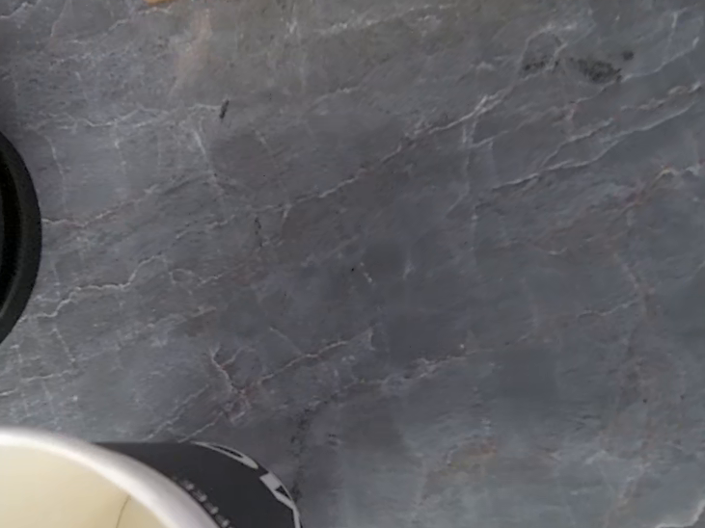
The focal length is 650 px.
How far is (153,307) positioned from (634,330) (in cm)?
14.0

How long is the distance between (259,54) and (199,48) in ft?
0.068

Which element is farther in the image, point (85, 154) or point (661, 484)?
point (85, 154)

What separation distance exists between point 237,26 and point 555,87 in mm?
97

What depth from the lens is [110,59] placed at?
0.216 m

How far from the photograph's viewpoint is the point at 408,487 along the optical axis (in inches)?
7.42

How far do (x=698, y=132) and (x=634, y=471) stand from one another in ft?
0.287

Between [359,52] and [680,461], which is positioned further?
[359,52]

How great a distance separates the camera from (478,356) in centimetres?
19.2

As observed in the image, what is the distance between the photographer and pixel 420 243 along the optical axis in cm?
19.8

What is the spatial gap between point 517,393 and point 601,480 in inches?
1.20

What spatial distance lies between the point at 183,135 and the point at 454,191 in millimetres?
87

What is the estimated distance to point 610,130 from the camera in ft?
0.646

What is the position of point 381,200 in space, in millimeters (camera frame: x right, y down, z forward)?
(7, -17, 201)

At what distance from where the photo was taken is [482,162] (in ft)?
0.653

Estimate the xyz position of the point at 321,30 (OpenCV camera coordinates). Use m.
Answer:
(-0.011, -0.067, 0.210)

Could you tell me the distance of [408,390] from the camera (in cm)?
19.2

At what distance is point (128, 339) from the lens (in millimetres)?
203

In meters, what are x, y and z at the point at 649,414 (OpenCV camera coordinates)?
(0.078, 0.039, 0.186)

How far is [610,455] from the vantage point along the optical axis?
185 mm
